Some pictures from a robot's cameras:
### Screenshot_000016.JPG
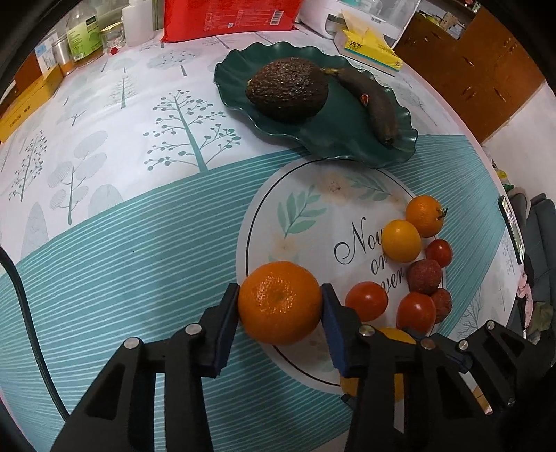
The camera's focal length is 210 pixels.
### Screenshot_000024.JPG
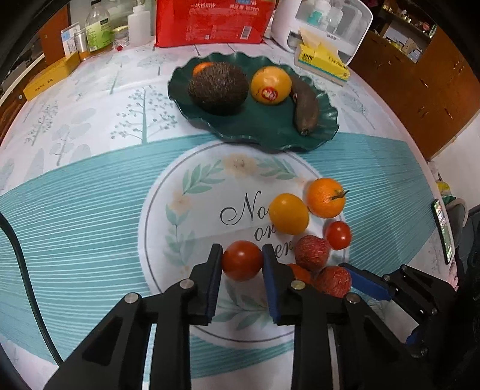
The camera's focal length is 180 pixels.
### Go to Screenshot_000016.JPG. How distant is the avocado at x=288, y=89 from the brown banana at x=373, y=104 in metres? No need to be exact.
From the brown banana at x=373, y=104 to the avocado at x=288, y=89 it is 0.12 m.

